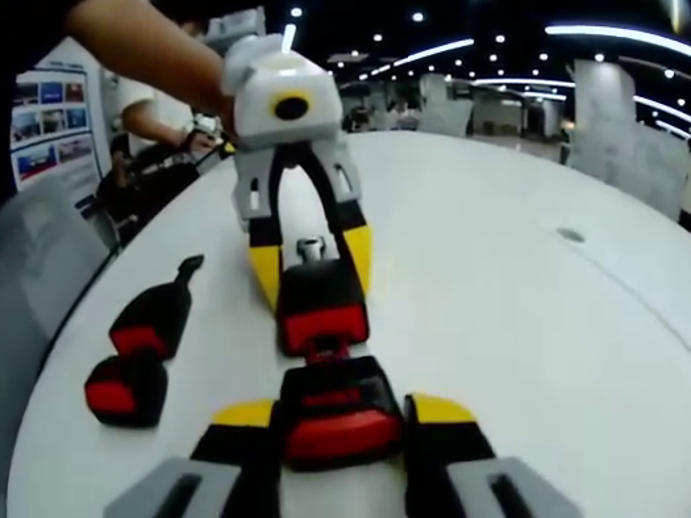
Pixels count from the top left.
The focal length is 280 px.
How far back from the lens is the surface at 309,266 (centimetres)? I'd say 19.3 centimeters.
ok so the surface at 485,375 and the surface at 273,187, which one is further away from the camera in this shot The surface at 273,187, I'd say.
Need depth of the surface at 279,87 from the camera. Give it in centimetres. Somewhere near 13.7 centimeters.
